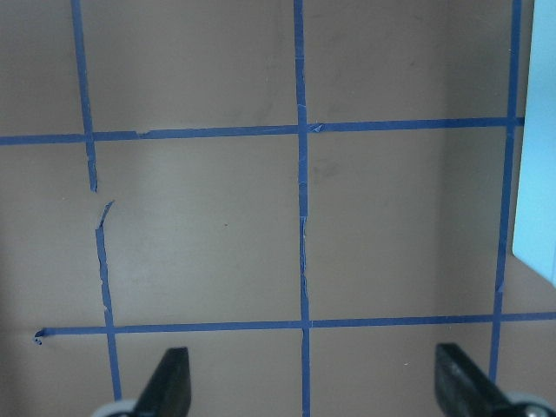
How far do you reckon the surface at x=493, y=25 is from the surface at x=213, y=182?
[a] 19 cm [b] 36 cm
b

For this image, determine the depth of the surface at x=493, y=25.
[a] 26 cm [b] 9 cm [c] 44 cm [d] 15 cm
c

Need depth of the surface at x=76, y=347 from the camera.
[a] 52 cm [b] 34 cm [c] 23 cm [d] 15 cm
a

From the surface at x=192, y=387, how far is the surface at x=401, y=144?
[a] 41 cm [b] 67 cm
a

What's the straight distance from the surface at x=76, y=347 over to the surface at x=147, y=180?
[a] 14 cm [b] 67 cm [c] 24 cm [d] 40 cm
c

